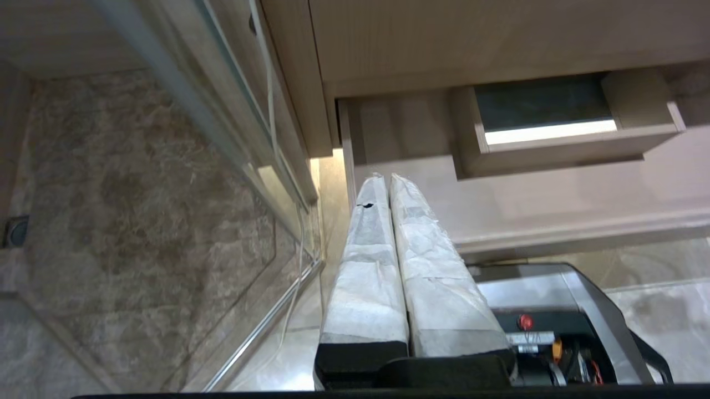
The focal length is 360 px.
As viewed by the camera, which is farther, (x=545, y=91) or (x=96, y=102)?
(x=96, y=102)

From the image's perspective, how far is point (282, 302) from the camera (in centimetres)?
82.8

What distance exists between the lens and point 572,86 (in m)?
0.80

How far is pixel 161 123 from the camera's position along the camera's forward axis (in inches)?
38.90

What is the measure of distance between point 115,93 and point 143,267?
52.5 centimetres

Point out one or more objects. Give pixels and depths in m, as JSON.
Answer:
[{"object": "drawer", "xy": [569, 152], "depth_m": 0.686}]

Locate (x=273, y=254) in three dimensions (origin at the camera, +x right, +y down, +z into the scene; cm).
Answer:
(-19.6, 12.3, 87.5)

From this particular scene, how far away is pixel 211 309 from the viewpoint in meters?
0.83

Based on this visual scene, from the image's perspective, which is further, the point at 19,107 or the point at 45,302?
the point at 19,107

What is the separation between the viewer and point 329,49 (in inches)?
19.33

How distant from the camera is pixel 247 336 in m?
0.81

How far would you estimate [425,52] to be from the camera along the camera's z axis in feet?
1.71

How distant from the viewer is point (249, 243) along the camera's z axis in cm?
88.2

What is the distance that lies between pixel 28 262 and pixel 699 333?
1.66 meters

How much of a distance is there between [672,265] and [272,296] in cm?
103.9

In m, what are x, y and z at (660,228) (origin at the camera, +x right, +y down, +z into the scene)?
(0.516, 0.041, 0.594)

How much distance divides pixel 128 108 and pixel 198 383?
75.7 cm

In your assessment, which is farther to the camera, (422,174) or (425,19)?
(422,174)
